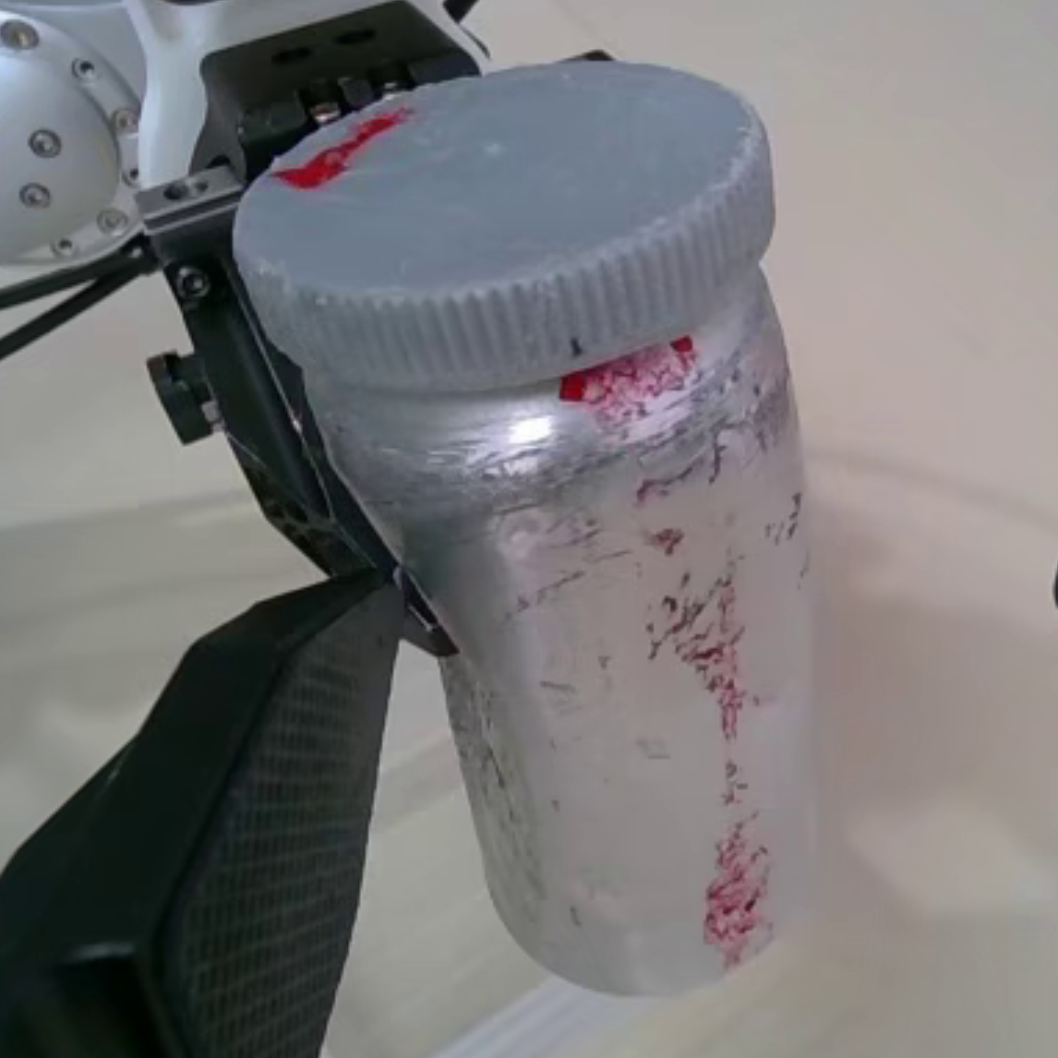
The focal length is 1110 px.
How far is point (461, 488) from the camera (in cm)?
9.6
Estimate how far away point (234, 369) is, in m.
0.15
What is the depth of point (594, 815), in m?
0.12
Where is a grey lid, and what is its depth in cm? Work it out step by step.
Location: (519, 225)
Edges: (246, 277), (772, 181)
Apparent size = √((772 − 246)² + (277 − 181)²) = 535 px
Actual size ≈ 4.6 cm
Distance = focal length × actual size / apparent size = 1110 × 4.6 / 535 = 9.5 cm
